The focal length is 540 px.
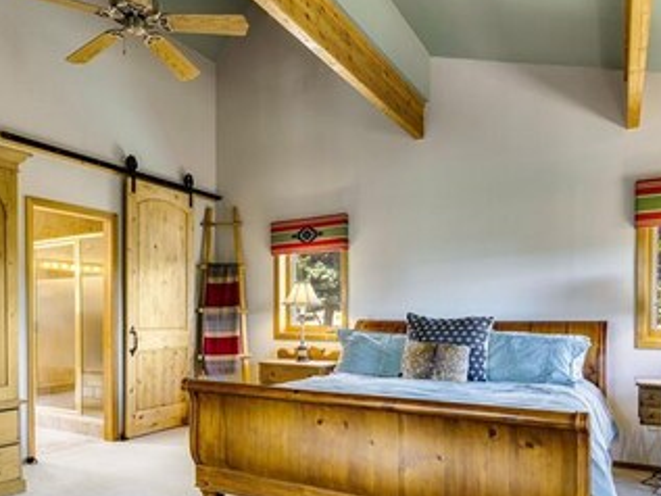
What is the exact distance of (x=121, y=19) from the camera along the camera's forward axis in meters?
3.14

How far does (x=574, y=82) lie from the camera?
4.62 meters

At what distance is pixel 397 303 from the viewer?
5006 mm

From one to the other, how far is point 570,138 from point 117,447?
4.51 m

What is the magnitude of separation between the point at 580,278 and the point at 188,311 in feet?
12.1

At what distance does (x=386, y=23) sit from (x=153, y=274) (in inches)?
117

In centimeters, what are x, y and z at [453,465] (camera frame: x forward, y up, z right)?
(239, -99, 55)

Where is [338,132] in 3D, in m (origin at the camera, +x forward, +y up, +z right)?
(5.52, 1.08, 0.05)

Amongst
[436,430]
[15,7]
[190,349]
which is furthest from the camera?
[190,349]

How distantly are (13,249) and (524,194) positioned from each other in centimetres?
386

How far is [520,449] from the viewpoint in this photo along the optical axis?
2261 millimetres

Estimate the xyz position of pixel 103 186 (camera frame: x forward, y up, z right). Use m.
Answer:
(4.82, 0.53, -2.06)

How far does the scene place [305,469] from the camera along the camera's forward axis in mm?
2726

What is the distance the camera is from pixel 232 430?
2937 mm

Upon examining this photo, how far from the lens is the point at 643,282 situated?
166 inches

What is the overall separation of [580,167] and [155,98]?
3891 millimetres

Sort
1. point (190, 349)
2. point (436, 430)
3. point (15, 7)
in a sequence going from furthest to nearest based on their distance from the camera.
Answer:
point (190, 349)
point (15, 7)
point (436, 430)

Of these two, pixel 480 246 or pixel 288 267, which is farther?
pixel 288 267

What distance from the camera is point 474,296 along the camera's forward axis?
4.70 meters

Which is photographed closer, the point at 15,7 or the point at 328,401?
the point at 328,401

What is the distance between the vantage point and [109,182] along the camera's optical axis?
490 centimetres

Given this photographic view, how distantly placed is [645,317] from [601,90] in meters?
1.75
